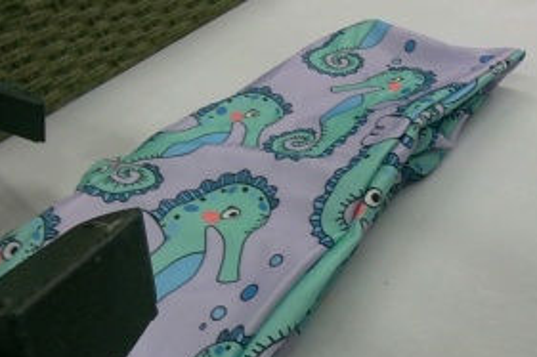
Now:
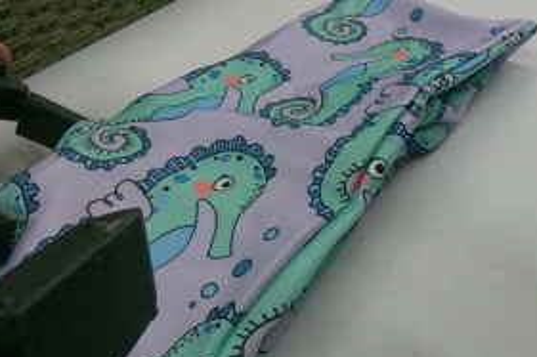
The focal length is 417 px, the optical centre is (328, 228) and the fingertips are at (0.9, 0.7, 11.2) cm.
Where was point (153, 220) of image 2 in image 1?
[166, 247]
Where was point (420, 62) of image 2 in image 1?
[413, 92]
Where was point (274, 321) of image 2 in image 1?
[280, 343]
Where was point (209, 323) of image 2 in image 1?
[219, 345]
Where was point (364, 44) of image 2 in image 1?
[361, 75]
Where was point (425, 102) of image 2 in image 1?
[416, 133]
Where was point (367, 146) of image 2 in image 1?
[364, 176]
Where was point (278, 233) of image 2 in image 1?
[282, 260]
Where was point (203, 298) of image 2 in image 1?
[213, 321]
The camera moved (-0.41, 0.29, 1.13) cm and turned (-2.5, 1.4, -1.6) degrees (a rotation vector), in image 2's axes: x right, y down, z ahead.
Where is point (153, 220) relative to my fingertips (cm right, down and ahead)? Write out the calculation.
In image 1: (166, 247)
Lens distortion: small
Without the rotation = (166, 247) rotated by (2.5, -1.4, 1.6) degrees = (154, 224)
Parallax in y = 224 − 220 = 4 px, too small to triangulate
Depth by eye ≈ 16.5 cm
Right of the camera = (x − centre x) × depth ÷ focal length = (153 − 328) × 16.5 ÷ 417 = -6.9 cm
Down from the camera = (y − centre y) × depth ÷ focal length = (220 − 228) × 16.5 ÷ 417 = -0.3 cm
From the fingertips = (right, down, depth) − fingertips = (-6.9, -0.3, 16.5) − (0.9, 0.7, 11.2) = (-7.8, -1.0, 5.3) cm
Is that point where the fingertips would close? no
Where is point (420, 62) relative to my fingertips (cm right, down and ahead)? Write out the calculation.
In image 1: (413, 92)
Lens distortion: small
Without the rotation = (413, 92) rotated by (2.5, -1.4, 1.6) degrees = (408, 75)
Parallax in y = 75 − 62 = 13 px
Pixels from centre = 75 − 228 = -153 px
Depth = (focal length × move down − pixels from centre × move ahead) ÷ parallax = (417 × 0.29 − (-153) × 1.13) ÷ 13 = (120.93 − (-172.89)) ÷ 13 = 293.82 ÷ 13 = 22.6 cm
Right of the camera = (x − centre x) × depth ÷ focal length = (420 − 328) × 22.6 ÷ 417 = 5.0 cm
Down from the camera = (y − centre y) × depth ÷ focal length = (62 − 228) × 22.6 ÷ 417 = -9.0 cm
From the fingertips = (right, down, depth) − fingertips = (5.0, -9.0, 22.6) − (0.9, 0.7, 11.2) = (4.1, -9.7, 11.4) cm
Is that point where the fingertips would close? no
